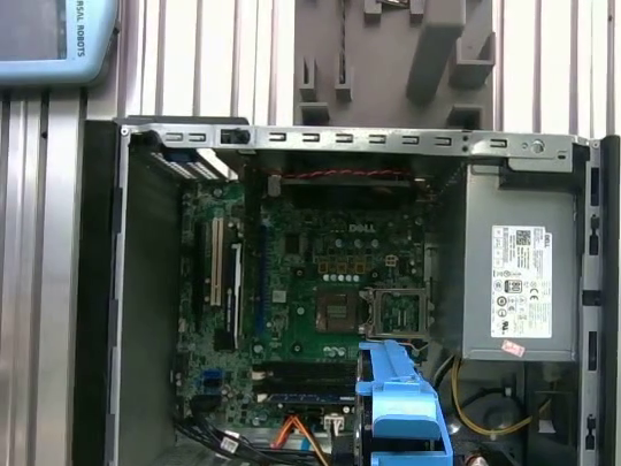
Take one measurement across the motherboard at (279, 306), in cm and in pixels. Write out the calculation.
True size ≈ 24.2 cm
Edges: (180, 302), (426, 313)
Apparent size = √((426 − 180)² + (313 − 302)²) = 246 px
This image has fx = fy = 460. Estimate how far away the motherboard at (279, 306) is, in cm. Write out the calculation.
Distance from the camera = focal length × true size / apparent size = 460 × 24.2 / 246 = 45.3 cm
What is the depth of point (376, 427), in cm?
12.0
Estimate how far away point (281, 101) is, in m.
0.479
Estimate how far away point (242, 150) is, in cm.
30.7
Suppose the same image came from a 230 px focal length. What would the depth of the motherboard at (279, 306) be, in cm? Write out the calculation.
Distance from the camera = focal length × true size / apparent size = 230 × 24.2 / 246 = 22.6 cm
